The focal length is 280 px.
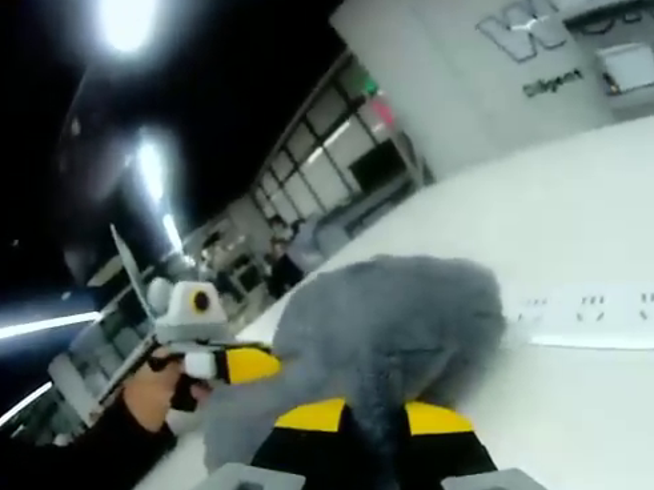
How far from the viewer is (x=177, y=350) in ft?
0.767

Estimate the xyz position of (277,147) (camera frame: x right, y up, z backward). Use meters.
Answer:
(-0.945, 1.812, -4.974)

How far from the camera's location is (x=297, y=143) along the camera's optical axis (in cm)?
463.1

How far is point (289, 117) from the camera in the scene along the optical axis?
4.292 metres

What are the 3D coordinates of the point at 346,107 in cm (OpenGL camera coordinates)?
(21.3, 188.6, -352.8)

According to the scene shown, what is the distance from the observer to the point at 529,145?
1715mm

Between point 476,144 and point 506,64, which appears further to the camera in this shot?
point 476,144

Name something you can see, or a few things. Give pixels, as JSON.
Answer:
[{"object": "towel", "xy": [388, 306]}]

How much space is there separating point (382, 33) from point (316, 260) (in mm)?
2171

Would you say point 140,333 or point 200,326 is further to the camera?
point 140,333

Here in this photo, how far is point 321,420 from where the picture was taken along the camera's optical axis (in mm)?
87

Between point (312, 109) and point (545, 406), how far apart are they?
14.716 ft

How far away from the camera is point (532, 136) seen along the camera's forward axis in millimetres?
1666

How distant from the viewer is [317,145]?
14.233ft

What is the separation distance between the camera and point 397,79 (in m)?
2.155

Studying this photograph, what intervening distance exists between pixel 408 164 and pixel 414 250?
7.430ft

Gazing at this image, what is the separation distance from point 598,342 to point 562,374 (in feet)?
0.091

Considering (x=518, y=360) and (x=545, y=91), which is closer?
(x=518, y=360)
